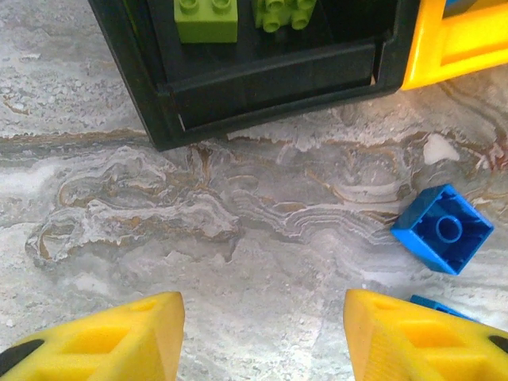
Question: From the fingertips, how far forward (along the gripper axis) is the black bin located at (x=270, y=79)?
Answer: 7.1 cm

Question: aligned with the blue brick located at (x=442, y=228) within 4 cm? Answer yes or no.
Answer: no

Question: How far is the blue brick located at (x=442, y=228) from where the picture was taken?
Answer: 15.5 cm

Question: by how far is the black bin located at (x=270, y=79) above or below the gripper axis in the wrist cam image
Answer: up: 5.7 cm

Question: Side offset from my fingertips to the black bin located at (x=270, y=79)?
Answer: right: 0.3 cm

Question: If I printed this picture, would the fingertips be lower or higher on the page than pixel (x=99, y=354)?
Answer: higher

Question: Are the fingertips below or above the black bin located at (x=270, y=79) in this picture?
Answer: below

